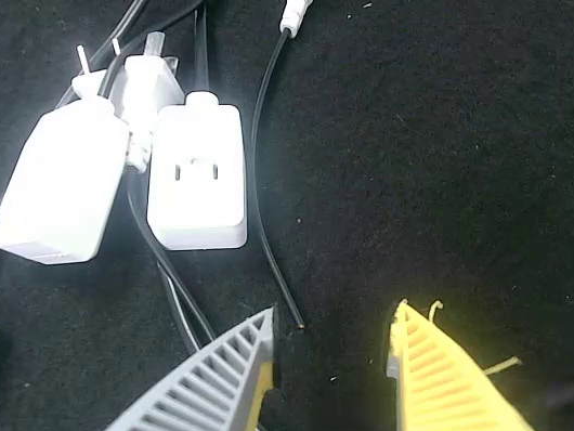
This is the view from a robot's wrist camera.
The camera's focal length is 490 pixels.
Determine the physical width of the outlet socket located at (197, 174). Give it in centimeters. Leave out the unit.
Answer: 3.1
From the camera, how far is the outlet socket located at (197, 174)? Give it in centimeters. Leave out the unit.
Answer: 16.3
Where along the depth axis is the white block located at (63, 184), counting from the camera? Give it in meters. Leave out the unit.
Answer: 0.153
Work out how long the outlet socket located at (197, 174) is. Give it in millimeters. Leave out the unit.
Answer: 58
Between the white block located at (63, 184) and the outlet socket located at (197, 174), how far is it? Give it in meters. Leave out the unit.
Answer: 0.040
